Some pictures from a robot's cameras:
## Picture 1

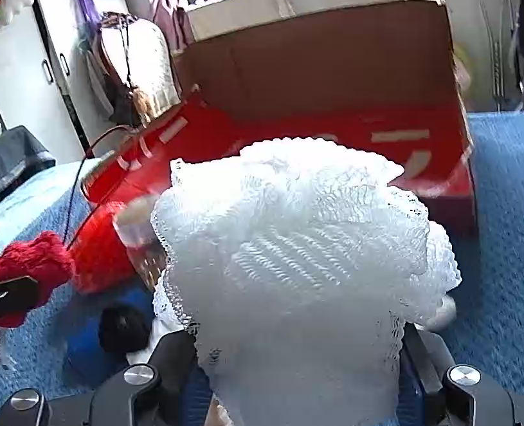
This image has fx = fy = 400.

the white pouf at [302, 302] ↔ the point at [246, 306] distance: 1.3 cm.
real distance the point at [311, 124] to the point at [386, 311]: 39.9 cm.
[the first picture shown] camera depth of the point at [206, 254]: 9.5 cm.
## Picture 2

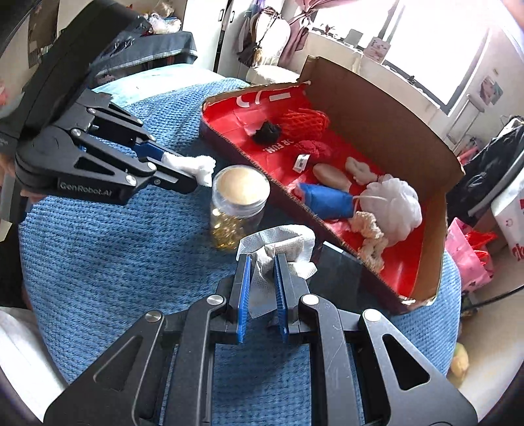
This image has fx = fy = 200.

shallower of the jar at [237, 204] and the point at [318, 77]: The jar at [237, 204].
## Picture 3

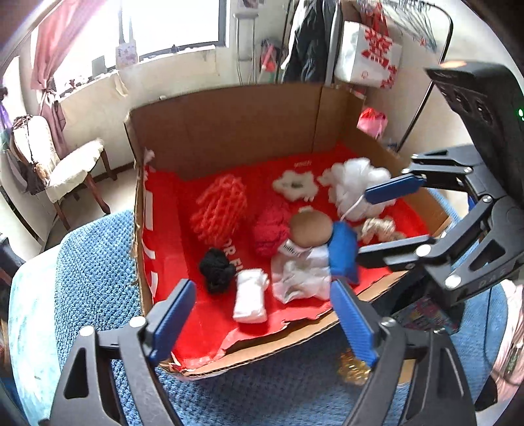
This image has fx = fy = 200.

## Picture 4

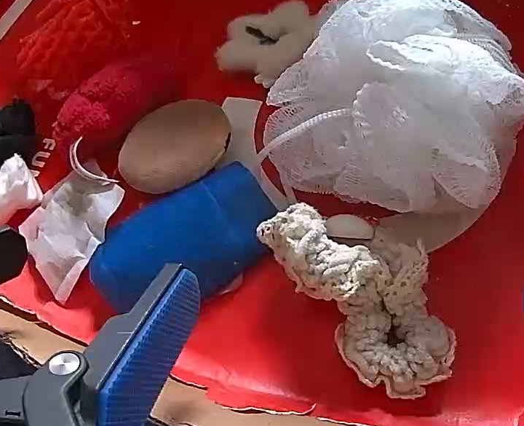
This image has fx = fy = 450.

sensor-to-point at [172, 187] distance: 17.1 cm.
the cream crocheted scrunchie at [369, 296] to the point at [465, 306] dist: 3.8 cm.
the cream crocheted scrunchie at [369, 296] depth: 12.7 cm.
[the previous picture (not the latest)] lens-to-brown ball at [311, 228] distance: 21.0 cm.
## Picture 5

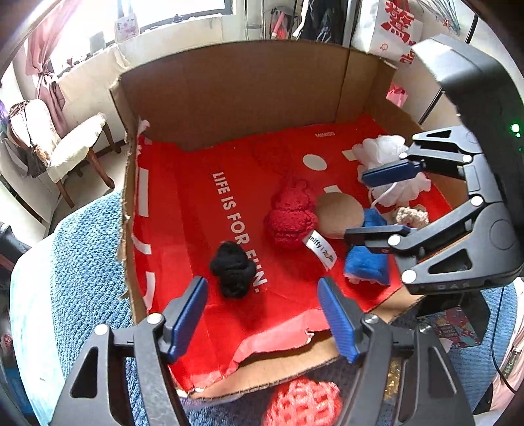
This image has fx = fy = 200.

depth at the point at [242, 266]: 13.9 cm.
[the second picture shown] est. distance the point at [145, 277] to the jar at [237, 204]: 10.7 cm.
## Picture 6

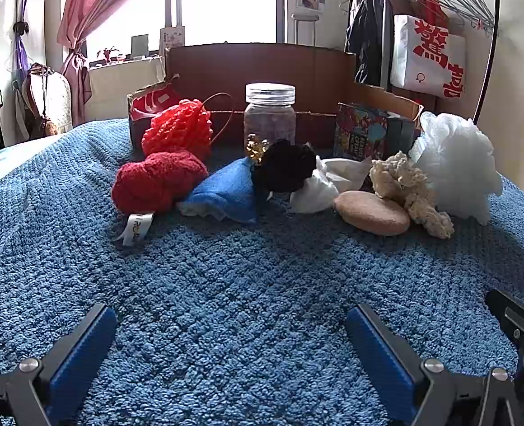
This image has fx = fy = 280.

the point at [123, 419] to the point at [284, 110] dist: 20.6 cm.
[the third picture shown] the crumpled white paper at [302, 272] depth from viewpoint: 18.2 cm.
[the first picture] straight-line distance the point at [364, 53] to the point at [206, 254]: 39.2 cm.
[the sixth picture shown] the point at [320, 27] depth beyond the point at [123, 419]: 145.5 cm.
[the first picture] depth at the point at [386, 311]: 8.5 cm.
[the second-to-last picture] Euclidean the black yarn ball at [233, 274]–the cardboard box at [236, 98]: 18.4 cm.
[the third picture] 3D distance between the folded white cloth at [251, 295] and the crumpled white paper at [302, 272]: 5.3 cm.
